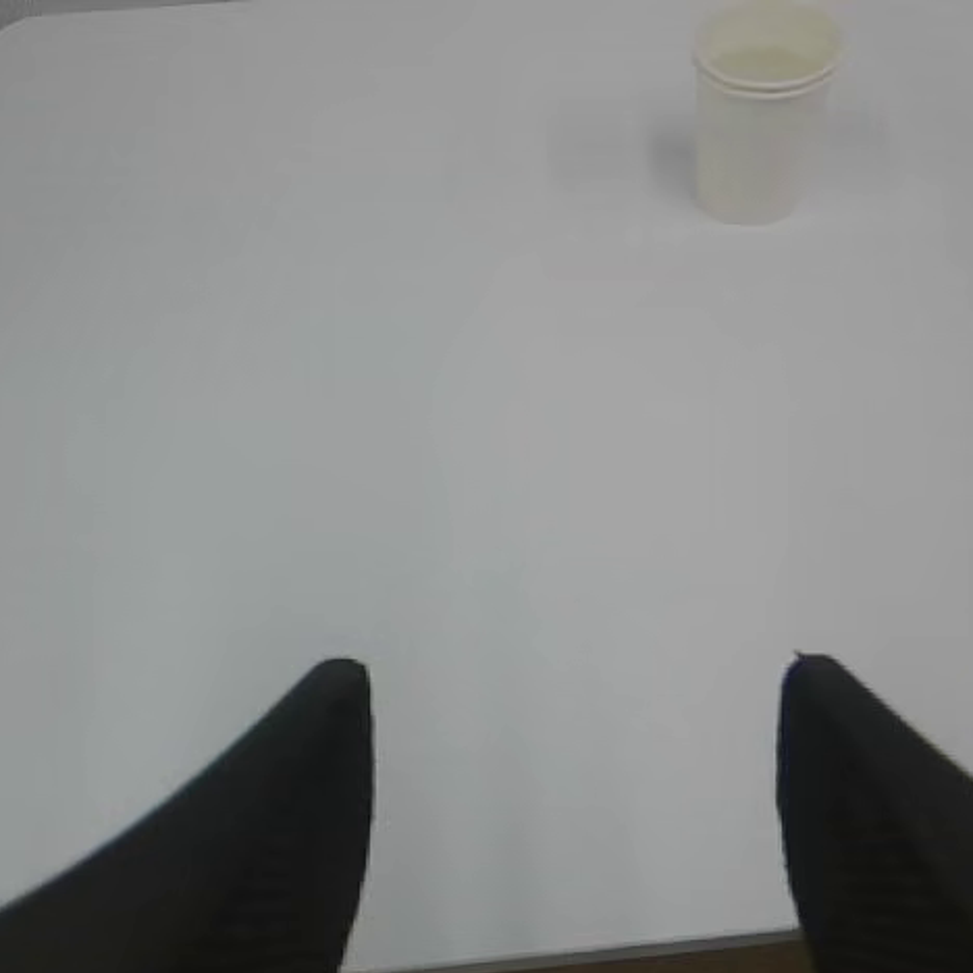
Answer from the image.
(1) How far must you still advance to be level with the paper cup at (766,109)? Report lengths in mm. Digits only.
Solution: 323
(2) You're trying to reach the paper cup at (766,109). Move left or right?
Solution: right
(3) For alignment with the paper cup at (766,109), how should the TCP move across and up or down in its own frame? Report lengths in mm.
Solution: right by 77, then up by 59
